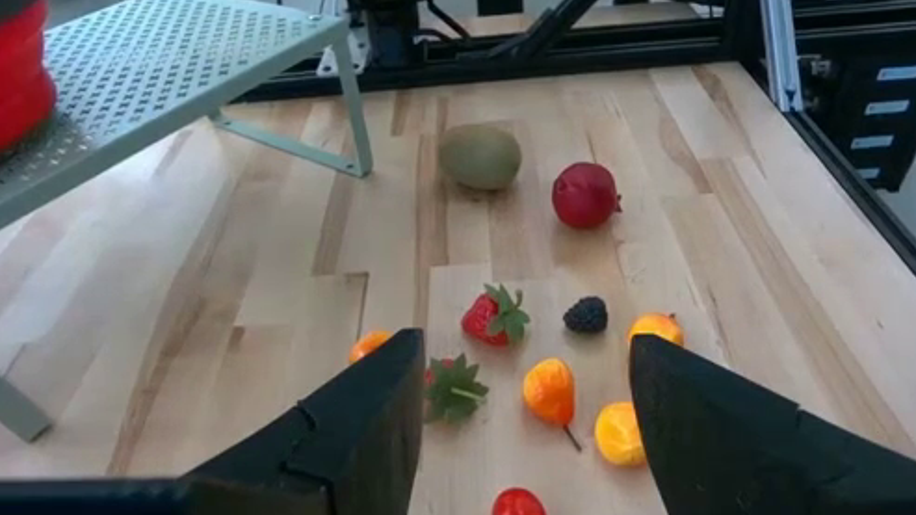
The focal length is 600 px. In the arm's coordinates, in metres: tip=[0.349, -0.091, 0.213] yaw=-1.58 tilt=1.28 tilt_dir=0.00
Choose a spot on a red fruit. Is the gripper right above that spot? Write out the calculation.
Red fruit: at (586, 199)
Going straight down, the gripper lands: below the picture
Error right in the picture ≈ 0.063 m
Error up in the picture ≈ 0.285 m
Picture right, in the arm's axes = (cos(yaw), sin(yaw)) = (cos(-1.58), sin(-1.58)) = (-0.009, -1.000)
Picture up, in the arm's axes = (-sin(yaw), cos(yaw)) = (1.000, -0.009)
Move = error right × picture right + error up × picture up = 0.063 × (-0.009, -1.000) + 0.285 × (1.000, -0.009) = (0.284, -0.066) m
Target = tip + move = (0.349, -0.091) + (0.284, -0.066) = (0.633, -0.157) m
Length of the move = √(0.284² + (-0.066)²) = 0.292 m
Lined up (within 0.02 m)? 0.292 ≥ 0.02, so no
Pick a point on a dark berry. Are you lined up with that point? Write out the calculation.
Dark berry: at (586, 318)
Going straight down, the gripper lands: below the picture
Error right in the picture ≈ 0.051 m
Error up in the picture ≈ 0.190 m
Picture right, in the arm's axes = (cos(yaw), sin(yaw)) = (cos(-1.58), sin(-1.58)) = (-0.009, -1.000)
Picture up, in the arm's axes = (-sin(yaw), cos(yaw)) = (1.000, -0.009)
Move = error right × picture right + error up × picture up = 0.051 × (-0.009, -1.000) + 0.190 × (1.000, -0.009) = (0.190, -0.053) m
Target = tip + move = (0.349, -0.091) + (0.190, -0.053) = (0.539, -0.144) m
Length of the move = √(0.190² + (-0.053)²) = 0.197 m
Lined up (within 0.02 m)? 0.197 ≥ 0.02, so no
